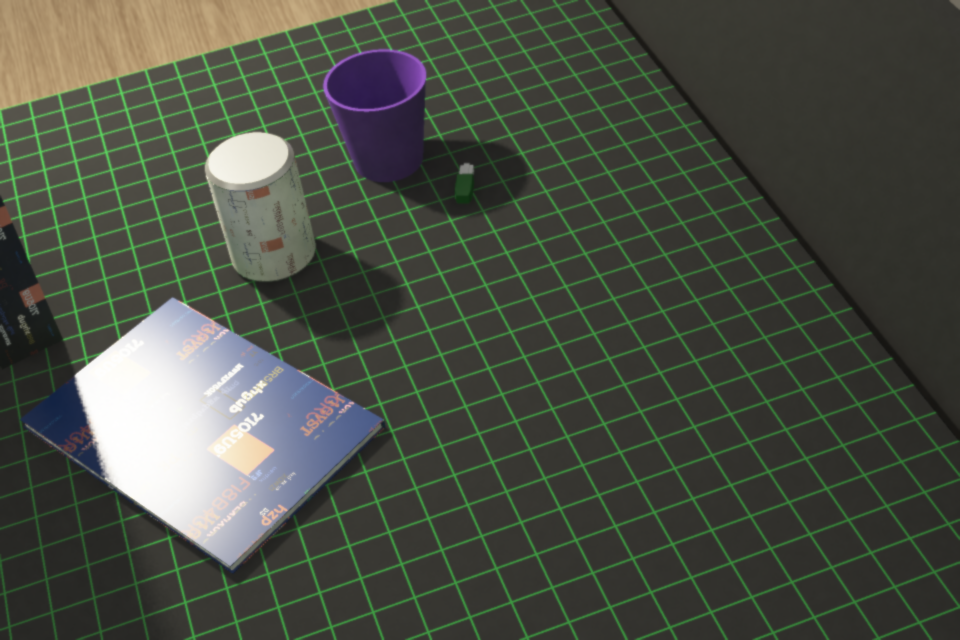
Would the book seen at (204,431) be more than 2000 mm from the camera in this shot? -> no
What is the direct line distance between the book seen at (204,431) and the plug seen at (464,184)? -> 336 mm
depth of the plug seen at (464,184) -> 1271 mm
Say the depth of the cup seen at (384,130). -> 1249 mm
